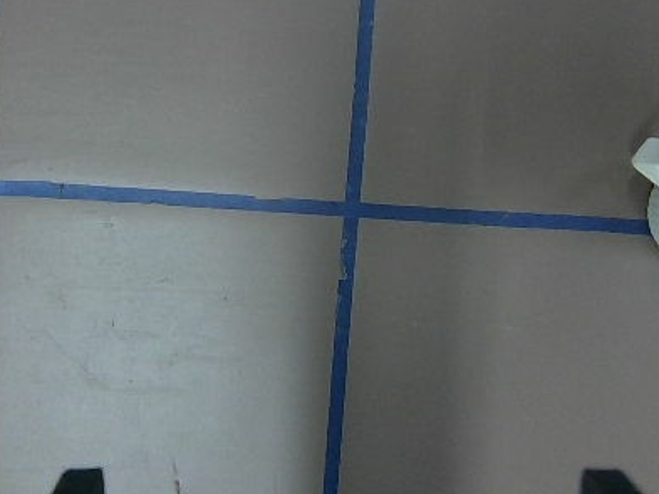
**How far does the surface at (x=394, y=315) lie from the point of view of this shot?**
20.8 inches

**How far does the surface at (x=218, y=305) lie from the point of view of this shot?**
20.3 inches

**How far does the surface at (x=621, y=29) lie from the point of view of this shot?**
20.4 inches

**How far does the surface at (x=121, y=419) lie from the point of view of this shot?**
20.5 inches

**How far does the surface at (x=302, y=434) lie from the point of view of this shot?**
20.9 inches

